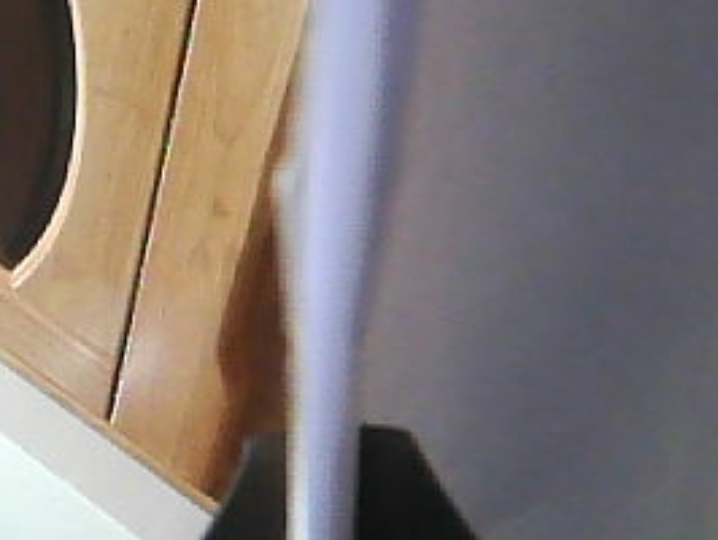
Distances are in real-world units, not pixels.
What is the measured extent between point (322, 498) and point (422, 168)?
0.414ft

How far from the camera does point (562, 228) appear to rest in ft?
0.56

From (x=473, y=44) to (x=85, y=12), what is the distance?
57.9 cm

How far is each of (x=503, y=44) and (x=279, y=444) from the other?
98 mm

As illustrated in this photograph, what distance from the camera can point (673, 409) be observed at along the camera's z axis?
16.1 cm

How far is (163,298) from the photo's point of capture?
34.16 inches

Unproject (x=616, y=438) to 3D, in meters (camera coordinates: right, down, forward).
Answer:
(0.034, 0.022, 0.179)

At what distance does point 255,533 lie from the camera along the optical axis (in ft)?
0.32

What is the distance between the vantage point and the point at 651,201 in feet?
0.50

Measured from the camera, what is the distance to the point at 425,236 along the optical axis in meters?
0.23

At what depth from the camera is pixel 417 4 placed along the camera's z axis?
0.770 feet

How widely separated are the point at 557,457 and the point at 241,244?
604 millimetres

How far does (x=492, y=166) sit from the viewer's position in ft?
0.64

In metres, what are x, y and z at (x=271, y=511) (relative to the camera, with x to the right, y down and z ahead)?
(-0.006, 0.018, 0.099)

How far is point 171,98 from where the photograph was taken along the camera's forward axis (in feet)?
2.50

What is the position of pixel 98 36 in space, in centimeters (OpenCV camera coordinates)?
(-15.0, -13.6, 75.8)

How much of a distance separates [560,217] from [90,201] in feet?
2.30
